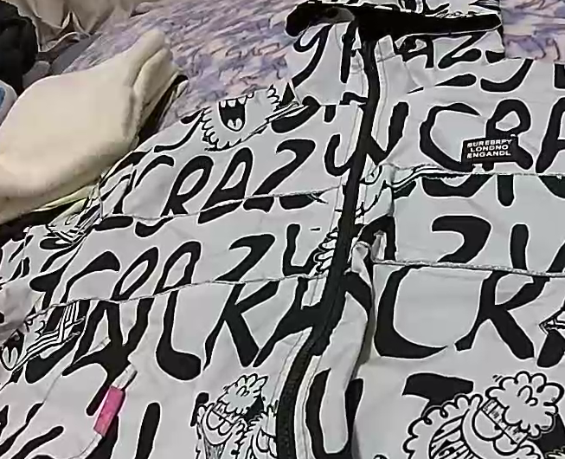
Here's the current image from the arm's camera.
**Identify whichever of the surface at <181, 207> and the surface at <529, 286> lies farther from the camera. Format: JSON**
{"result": "surface at <181, 207>"}

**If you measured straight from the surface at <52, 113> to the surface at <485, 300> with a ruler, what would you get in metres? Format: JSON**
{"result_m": 0.670}

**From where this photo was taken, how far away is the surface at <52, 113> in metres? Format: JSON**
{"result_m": 0.720}

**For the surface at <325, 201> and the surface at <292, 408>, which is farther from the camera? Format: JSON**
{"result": "surface at <325, 201>"}

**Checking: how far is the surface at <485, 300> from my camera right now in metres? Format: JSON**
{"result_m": 0.286}

